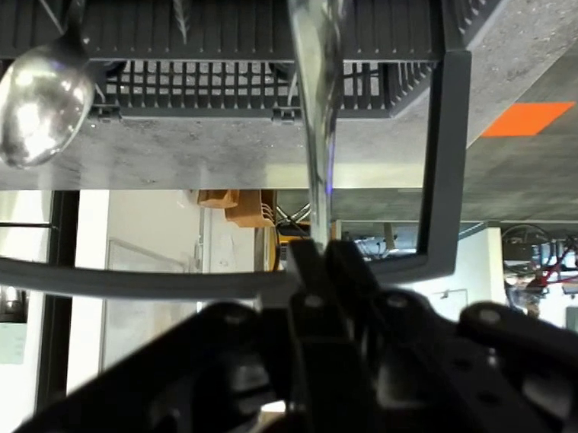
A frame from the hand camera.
Between the spot at (x=164, y=18) and the spot at (x=126, y=224), the object deeper in the scene is the spot at (x=126, y=224).
Behind the spot at (x=177, y=187), at a greater camera distance, sits the spot at (x=133, y=195), by 1857 mm.
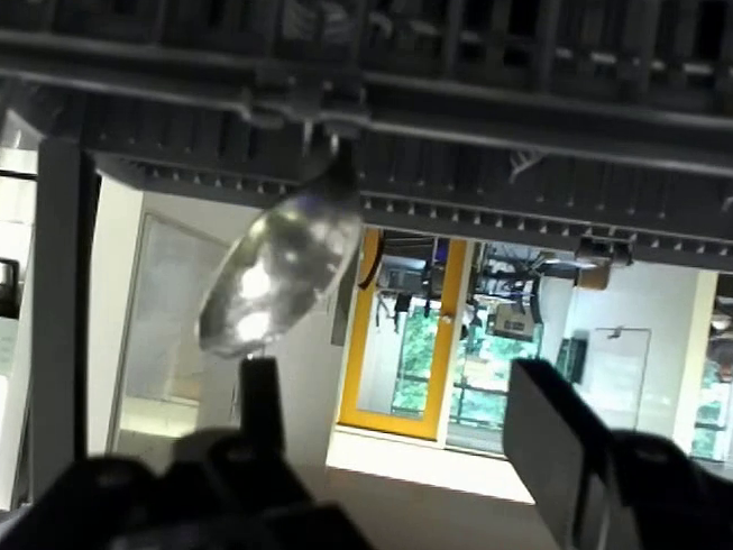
Between the spot at (x=161, y=361) and the spot at (x=232, y=54), the object deeper in the scene is the spot at (x=161, y=361).
Behind the spot at (x=451, y=86), at a greater camera distance, sits the spot at (x=466, y=347), by 6513 mm.
